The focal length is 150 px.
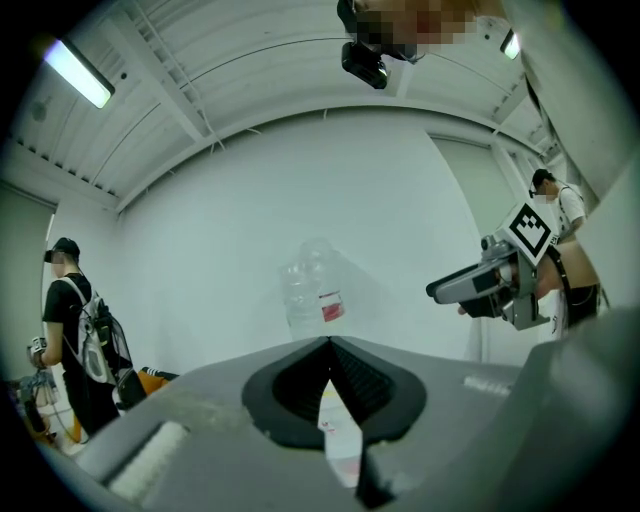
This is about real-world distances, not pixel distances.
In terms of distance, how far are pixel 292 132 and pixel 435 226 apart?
4.255ft

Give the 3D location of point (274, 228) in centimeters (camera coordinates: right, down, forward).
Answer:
(-30.4, -19.1, 92.6)

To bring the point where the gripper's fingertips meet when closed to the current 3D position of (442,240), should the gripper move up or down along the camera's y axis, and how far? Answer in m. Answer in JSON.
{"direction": "up", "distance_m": 0.169}

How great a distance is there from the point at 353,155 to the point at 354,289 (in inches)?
36.04

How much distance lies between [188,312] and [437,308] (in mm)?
1740

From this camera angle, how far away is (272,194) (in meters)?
0.960

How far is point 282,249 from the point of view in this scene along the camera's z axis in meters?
0.902

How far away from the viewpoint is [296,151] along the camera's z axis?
98.8 cm

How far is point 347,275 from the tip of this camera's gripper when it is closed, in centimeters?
73.9

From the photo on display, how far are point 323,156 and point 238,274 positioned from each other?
3.299ft

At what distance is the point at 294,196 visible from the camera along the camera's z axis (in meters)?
0.939

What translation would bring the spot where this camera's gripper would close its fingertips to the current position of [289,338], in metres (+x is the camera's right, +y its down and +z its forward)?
(-0.202, 0.423, 0.716)

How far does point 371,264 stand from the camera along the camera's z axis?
0.832m

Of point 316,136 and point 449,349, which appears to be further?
point 316,136

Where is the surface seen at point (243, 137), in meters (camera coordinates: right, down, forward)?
(-0.725, -1.118, 1.078)

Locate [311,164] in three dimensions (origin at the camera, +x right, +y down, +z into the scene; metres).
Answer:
(-0.075, -0.661, 0.959)

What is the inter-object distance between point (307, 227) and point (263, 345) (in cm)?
79.0

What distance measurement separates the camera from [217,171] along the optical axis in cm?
105.3

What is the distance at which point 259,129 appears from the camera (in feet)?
3.509

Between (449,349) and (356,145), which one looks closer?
(449,349)

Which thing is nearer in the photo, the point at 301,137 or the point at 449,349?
the point at 449,349

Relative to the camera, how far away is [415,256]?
81.5 cm

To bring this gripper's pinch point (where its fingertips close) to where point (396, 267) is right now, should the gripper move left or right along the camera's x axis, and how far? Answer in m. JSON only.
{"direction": "right", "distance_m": 0.418}

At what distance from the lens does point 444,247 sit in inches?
31.85

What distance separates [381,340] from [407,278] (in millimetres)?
385
